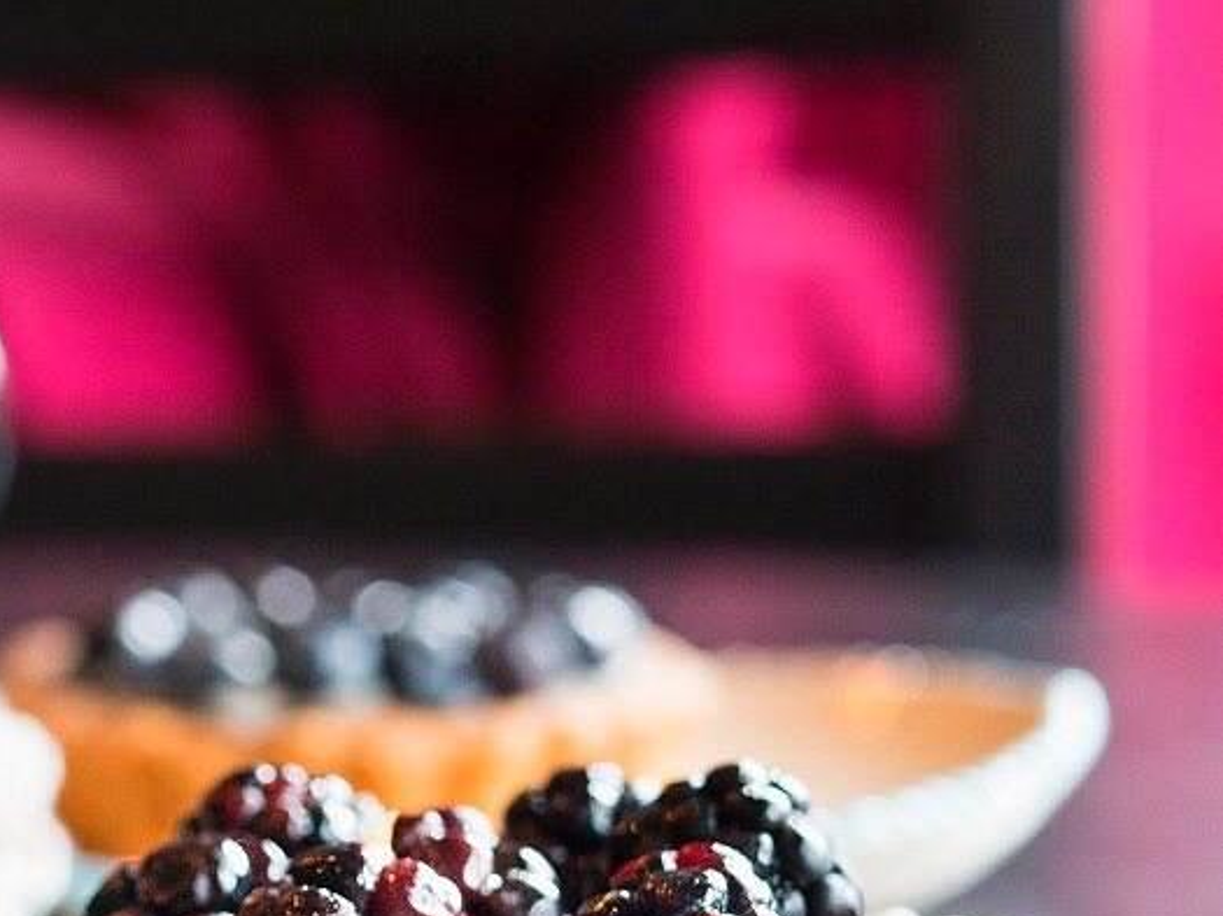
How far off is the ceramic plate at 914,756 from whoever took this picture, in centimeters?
Looks like 68.7 cm.
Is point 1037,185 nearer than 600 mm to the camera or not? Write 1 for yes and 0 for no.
0
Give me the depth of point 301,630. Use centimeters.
About 68.5 cm from the camera.
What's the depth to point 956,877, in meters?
Roughly 0.617 m.
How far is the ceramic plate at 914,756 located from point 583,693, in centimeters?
Looks like 4.4 cm.
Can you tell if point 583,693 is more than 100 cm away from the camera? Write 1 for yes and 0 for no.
0
